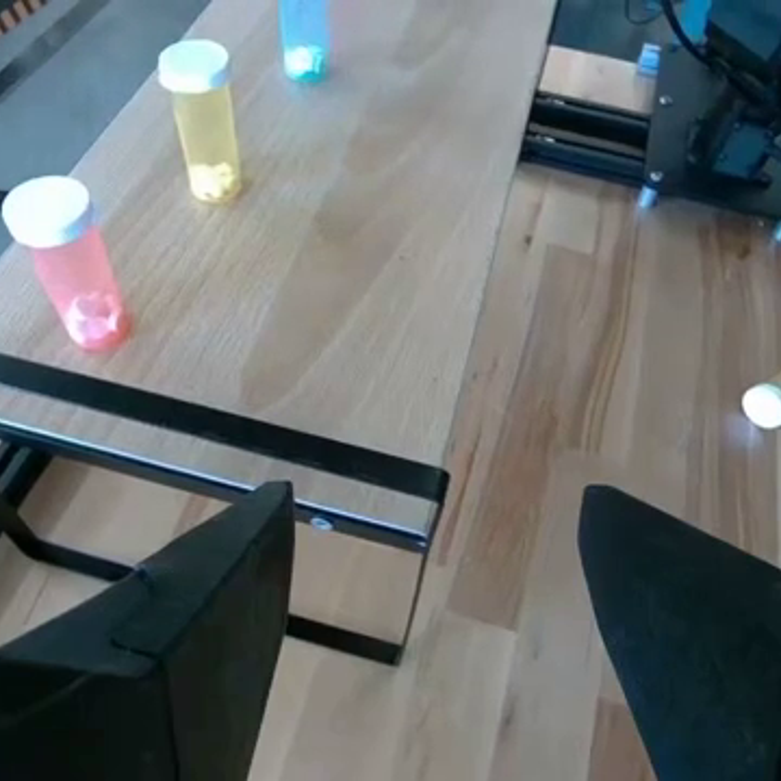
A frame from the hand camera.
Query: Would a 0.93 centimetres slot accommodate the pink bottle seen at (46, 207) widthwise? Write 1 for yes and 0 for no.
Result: 0
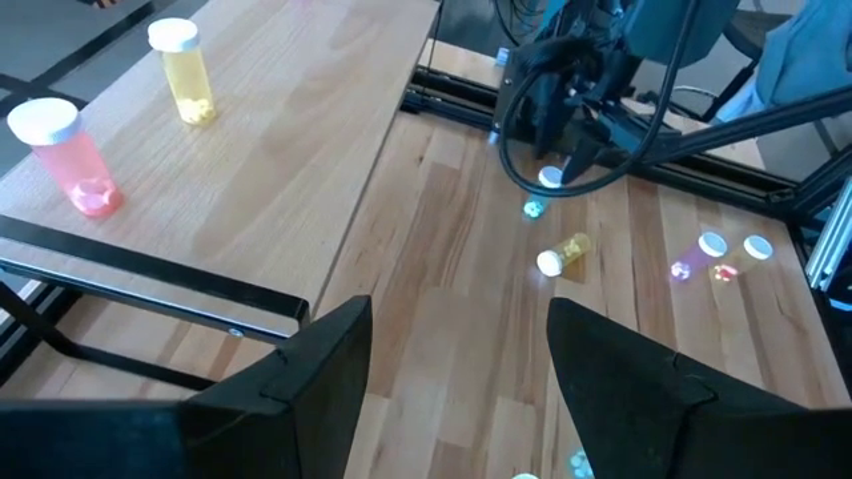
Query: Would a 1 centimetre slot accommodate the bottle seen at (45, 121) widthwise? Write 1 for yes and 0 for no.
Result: 0
